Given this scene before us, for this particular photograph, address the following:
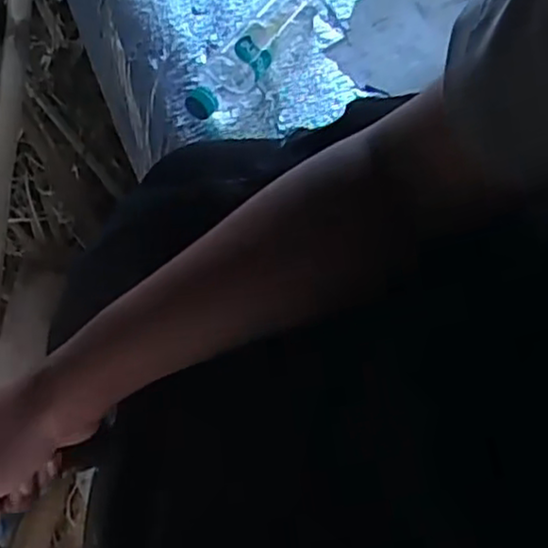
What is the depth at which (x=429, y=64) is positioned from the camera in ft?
2.462

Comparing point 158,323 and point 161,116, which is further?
point 161,116

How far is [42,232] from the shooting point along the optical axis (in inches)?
49.03

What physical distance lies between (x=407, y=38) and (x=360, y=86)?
0.080 metres

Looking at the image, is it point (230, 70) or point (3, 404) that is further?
point (230, 70)

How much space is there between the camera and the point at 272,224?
430mm

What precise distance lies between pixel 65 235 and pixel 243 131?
0.611 m

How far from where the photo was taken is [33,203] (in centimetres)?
126.9

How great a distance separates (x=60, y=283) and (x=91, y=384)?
0.475 m

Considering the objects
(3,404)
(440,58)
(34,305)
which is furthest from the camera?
(34,305)

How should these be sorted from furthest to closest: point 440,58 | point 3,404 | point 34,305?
point 34,305
point 440,58
point 3,404

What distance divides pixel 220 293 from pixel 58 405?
0.382ft

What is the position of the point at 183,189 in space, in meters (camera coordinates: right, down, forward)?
(-0.067, -0.062, 0.505)

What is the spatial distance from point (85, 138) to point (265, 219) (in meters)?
1.060

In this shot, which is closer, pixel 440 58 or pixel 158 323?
pixel 158 323

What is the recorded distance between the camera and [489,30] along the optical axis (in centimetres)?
32.6

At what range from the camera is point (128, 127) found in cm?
79.0

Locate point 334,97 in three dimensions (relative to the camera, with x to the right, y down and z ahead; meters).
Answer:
(0.064, -0.192, 0.762)

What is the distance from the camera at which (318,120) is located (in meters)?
0.745

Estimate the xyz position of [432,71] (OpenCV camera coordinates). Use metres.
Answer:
(0.166, -0.216, 0.751)

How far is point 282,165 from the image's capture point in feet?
1.598

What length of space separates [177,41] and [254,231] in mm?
453

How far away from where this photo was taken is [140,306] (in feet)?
1.375
